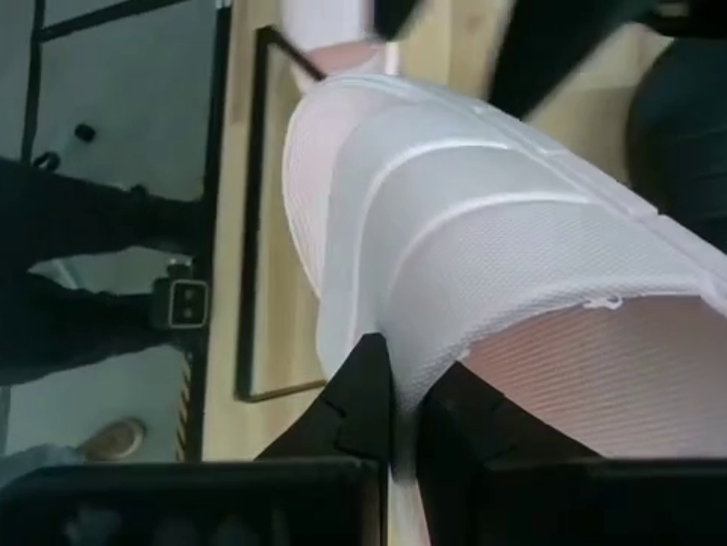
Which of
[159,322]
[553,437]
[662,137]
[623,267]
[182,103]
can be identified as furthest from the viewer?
[182,103]

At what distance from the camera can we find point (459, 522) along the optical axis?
67mm

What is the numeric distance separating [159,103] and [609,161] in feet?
5.595

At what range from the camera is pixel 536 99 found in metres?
0.111

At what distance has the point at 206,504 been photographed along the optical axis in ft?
0.115

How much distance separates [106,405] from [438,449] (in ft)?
5.987

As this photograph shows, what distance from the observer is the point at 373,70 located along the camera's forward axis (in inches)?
16.23

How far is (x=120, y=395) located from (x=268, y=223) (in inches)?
55.72

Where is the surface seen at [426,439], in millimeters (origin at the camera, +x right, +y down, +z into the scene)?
(10, 27, 81)

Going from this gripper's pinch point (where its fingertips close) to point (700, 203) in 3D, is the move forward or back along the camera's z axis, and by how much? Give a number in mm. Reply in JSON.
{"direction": "forward", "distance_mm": 137}

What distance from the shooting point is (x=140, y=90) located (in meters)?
1.737

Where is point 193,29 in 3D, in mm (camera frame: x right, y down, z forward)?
(-585, -834, 1666)

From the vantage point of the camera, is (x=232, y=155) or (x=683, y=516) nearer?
(x=683, y=516)

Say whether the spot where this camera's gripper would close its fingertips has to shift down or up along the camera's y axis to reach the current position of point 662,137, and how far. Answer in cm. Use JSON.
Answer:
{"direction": "up", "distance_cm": 9.2}

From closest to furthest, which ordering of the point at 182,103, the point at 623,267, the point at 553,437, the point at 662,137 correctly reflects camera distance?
the point at 553,437, the point at 623,267, the point at 662,137, the point at 182,103

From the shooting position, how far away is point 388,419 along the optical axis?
0.069 metres

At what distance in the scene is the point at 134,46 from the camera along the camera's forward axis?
5.825ft

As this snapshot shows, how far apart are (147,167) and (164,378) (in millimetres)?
716

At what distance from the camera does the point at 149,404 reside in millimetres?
1561

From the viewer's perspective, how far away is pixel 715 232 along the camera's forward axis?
9.91 inches

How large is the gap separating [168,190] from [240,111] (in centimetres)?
125.5

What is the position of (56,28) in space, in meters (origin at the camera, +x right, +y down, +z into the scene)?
(-1.251, -0.997, 1.965)

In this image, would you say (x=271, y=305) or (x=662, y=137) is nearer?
(x=662, y=137)

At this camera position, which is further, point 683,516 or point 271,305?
point 271,305

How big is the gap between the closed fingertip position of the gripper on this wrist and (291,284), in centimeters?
35.4

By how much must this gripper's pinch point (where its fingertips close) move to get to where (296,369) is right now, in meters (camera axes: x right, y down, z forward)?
(-0.070, 0.069, 0.336)

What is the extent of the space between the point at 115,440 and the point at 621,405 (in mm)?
1699
